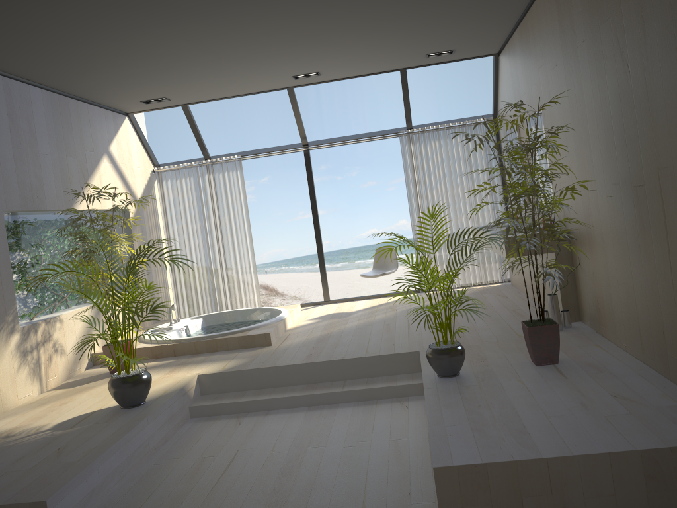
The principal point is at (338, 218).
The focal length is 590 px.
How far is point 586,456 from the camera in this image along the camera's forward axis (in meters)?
2.50

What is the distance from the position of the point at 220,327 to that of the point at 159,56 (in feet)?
10.6

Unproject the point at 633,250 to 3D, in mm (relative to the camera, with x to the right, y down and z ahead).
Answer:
(1775, 189, 3520)

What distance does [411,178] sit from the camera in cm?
751

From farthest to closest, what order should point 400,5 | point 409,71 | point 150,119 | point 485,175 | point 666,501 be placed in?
point 409,71, point 150,119, point 485,175, point 400,5, point 666,501

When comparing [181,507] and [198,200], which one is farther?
[198,200]

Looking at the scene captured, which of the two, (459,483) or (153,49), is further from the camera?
(153,49)

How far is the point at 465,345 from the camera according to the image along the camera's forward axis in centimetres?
460

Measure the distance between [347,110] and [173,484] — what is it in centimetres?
1537

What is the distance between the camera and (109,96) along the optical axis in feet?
20.8

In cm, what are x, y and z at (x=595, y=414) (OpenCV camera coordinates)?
(128, 97, 291)

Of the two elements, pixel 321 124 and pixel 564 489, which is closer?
pixel 564 489

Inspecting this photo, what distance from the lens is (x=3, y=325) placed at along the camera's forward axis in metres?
4.62

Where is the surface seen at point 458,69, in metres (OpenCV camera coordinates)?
(3.53, -4.41, 17.24)

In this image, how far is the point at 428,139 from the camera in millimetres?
7462

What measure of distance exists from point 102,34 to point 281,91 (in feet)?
44.7

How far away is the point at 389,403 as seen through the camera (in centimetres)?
428

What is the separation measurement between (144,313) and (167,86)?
270 cm

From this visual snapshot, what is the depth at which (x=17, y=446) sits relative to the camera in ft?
12.0

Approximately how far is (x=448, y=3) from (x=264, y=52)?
175cm

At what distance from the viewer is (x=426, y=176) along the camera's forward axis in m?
7.43

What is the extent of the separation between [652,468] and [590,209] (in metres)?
2.15

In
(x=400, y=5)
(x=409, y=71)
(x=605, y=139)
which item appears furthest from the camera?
(x=409, y=71)
